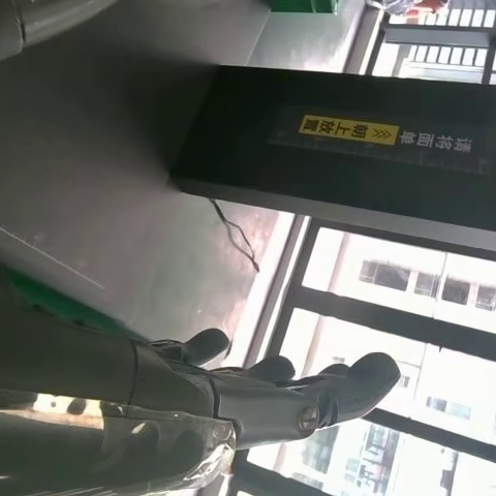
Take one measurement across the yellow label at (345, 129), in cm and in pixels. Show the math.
Real size ≈ 9.1 cm
Edges: (300, 123), (397, 136)
Apparent size = sqrt((397 - 300)^2 + (136 - 123)^2) = 98 px
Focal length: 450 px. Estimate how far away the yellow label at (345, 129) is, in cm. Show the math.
Depth = focal length * real size / apparent size = 450 * 9.1 / 98 = 41.8 cm
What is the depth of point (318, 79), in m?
0.433
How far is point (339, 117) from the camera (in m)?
0.411
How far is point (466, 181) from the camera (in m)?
0.355
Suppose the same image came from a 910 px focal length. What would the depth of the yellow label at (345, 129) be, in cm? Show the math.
Depth = focal length * real size / apparent size = 910 * 9.1 / 98 = 84.5 cm
